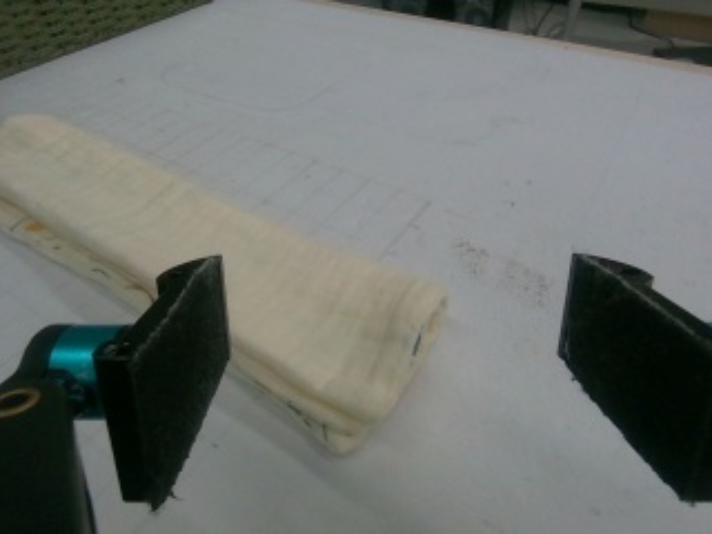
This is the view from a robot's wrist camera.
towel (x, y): x=150, y=223
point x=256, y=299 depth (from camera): 7.6 inches
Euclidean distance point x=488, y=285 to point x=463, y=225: 1.7 inches
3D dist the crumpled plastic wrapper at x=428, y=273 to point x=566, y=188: crumpled plastic wrapper not found
